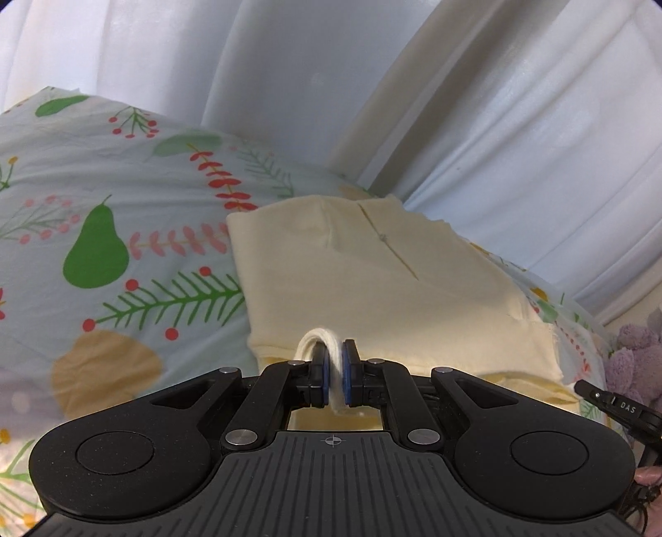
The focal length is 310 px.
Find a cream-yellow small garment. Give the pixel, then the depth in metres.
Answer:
(372, 269), 0.307 metres

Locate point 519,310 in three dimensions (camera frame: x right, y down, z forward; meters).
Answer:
(0.276, 0.056, 0.393)

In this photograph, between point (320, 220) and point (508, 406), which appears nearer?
point (508, 406)

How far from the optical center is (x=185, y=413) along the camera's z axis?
0.212 feet

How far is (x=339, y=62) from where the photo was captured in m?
0.299

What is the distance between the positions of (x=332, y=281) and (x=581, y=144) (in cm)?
45.3

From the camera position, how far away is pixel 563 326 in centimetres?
45.2

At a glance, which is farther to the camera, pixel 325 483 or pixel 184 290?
pixel 184 290

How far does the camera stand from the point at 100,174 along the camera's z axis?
23.1 cm

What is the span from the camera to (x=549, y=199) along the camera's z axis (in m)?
0.432

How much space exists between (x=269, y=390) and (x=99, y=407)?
14.4cm

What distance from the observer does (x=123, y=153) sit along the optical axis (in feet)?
0.842

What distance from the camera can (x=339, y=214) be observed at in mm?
330

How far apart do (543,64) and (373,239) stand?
13.39 inches

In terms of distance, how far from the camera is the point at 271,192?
0.320 metres

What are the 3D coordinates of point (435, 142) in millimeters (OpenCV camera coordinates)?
(144, -182, 389)

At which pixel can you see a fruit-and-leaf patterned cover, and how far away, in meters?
(104, 174), 0.234 meters

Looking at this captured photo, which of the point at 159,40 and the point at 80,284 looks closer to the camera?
the point at 80,284

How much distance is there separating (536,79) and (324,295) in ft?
1.288
